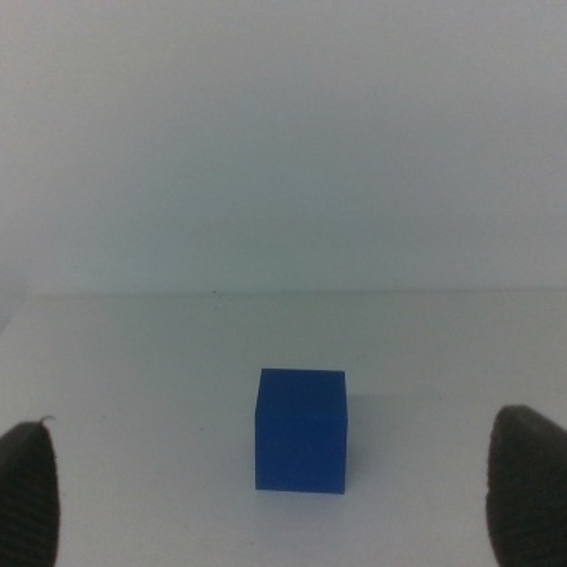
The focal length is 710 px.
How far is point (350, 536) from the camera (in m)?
0.38
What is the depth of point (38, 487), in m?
0.11
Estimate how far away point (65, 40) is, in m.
0.56
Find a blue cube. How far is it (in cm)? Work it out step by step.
Position in the image: (303, 394)
Endpoints: (299, 490), (303, 371)
Apparent span = √((303 - 299)² + (490 - 371)²) = 119 px
Actual span ≈ 6.7 cm
Distance from the camera = focal length · actual span / apparent span = 710 · 6.7 / 119 = 40.0 cm
